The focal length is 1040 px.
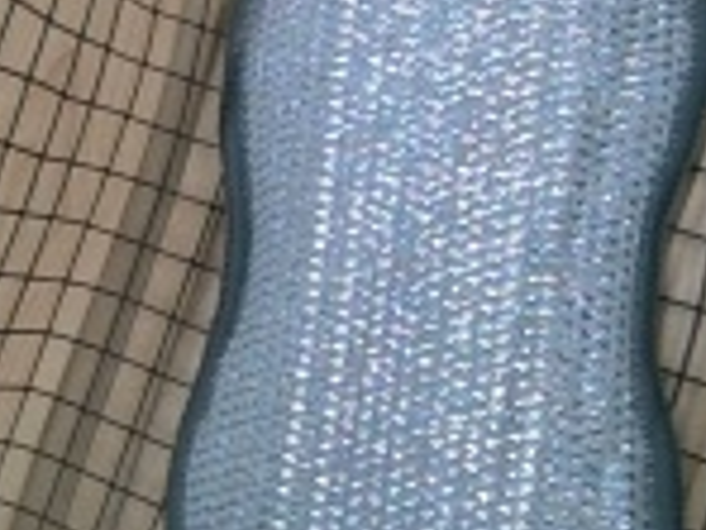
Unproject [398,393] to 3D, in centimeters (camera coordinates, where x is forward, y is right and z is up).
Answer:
(19.8, 0.8, -2.3)

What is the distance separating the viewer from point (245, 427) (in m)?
0.21

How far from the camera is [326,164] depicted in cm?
20.5

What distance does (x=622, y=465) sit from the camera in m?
0.19

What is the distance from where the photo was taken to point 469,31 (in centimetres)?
19.9

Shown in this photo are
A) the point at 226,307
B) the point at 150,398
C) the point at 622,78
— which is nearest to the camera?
the point at 622,78

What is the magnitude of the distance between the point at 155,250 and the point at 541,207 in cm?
9.1

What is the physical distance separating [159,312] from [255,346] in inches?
1.47

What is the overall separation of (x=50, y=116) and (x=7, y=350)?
0.188 feet

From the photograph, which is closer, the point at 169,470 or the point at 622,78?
the point at 622,78

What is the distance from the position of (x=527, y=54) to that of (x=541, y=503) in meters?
0.08

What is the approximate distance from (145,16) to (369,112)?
72 millimetres

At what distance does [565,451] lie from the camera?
0.19 metres

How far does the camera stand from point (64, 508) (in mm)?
237

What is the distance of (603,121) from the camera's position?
193mm

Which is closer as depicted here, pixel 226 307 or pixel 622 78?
pixel 622 78

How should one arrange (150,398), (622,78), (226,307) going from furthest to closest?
(150,398)
(226,307)
(622,78)

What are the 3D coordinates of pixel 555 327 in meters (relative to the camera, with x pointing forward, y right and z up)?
(0.192, 0.036, -0.011)

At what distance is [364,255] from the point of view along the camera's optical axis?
0.20 m

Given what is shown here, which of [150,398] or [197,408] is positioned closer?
[197,408]

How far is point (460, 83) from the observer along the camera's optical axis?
0.651 feet

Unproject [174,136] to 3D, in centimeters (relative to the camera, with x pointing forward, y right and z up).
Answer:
(23.8, -4.2, 3.0)
